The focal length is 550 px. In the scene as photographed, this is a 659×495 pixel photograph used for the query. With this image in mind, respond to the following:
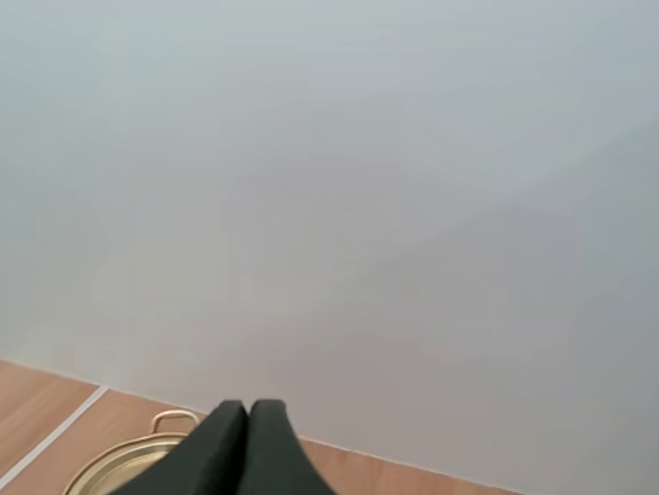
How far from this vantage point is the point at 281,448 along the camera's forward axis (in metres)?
0.09

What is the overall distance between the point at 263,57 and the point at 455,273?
0.27 m

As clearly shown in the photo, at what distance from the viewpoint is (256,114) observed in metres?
0.53

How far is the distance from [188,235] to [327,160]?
0.19 metres

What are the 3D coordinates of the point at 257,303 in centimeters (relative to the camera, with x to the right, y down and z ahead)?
(-8.1, 6.4, 61.9)

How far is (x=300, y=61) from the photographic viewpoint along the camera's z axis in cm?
49.4

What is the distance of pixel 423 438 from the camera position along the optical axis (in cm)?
61.5

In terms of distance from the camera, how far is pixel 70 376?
0.73 m

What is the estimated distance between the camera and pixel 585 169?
17.69 inches

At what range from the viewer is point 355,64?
479mm

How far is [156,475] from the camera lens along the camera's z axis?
3.00 inches

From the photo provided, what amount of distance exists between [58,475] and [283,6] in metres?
0.52

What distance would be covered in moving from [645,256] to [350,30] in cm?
31.0

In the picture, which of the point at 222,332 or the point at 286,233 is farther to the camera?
the point at 222,332

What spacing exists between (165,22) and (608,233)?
44.1 cm

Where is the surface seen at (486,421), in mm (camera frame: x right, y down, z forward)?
(167, 185, 580)

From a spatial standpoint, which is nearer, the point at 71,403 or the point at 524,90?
the point at 524,90

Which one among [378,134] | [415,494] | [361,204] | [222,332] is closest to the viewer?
[378,134]

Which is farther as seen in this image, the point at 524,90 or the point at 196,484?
the point at 524,90

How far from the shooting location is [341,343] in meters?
0.60

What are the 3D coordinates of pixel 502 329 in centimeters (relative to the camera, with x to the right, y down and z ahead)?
(16.7, 7.9, 53.3)

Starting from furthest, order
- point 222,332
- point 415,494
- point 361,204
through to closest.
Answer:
1. point 222,332
2. point 415,494
3. point 361,204

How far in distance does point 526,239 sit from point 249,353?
1.125 feet
